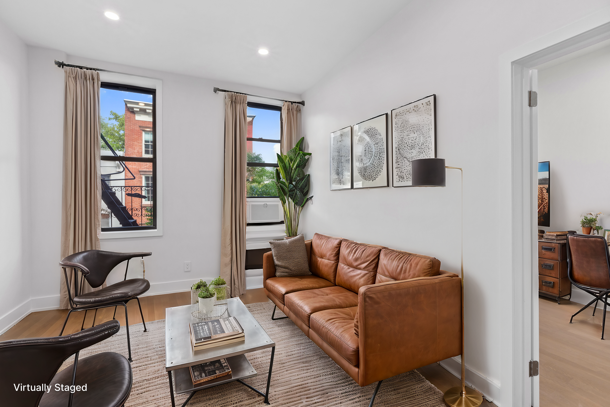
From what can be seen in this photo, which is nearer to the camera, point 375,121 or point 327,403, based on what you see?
point 327,403

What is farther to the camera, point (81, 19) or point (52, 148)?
point (52, 148)

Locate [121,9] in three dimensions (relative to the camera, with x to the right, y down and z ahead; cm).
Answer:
(-164, -172, 264)

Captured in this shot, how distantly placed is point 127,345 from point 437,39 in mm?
3595

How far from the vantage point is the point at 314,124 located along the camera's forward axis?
4285 millimetres

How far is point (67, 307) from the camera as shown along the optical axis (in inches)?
134

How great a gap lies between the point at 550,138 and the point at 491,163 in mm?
2904

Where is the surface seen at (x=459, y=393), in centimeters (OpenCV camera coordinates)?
(98, 121, 189)

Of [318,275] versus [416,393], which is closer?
[416,393]

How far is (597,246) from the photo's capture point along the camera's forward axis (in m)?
2.76

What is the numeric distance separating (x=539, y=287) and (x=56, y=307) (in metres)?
5.92

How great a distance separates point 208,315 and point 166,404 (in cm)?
57

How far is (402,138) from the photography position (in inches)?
104

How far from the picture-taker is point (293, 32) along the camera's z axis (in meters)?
3.02

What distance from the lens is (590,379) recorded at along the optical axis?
6.63 feet

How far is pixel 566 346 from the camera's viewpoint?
246 centimetres

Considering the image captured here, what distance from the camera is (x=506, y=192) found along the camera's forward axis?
1.80 meters

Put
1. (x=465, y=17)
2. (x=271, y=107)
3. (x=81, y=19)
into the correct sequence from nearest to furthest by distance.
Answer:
(x=465, y=17)
(x=81, y=19)
(x=271, y=107)

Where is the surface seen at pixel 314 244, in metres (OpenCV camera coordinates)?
(0.12, 0.49, 3.51)

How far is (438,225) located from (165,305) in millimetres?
3158

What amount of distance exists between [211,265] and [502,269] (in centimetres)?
351

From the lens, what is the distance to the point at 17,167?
3.13 metres

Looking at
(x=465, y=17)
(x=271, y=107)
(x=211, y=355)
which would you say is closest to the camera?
(x=211, y=355)
